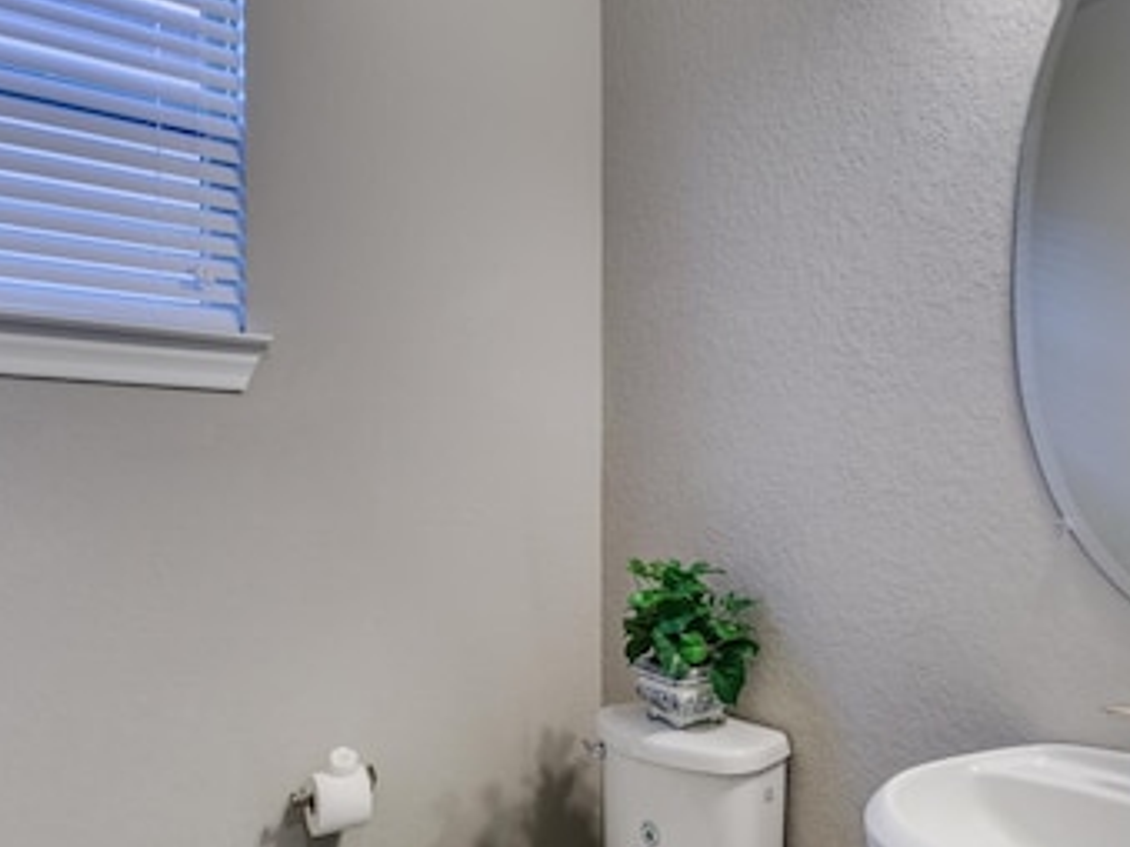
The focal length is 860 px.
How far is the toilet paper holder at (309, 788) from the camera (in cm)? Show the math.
Endpoints: (291, 794), (376, 786)
Actual span ~ 15.8 cm
Span in the image = sqrt((376 - 291)**2 + (794 - 786)**2) = 85 px
Depth = focal length * actual span / span in the image = 860 * 15.8 / 85 = 159.9 cm
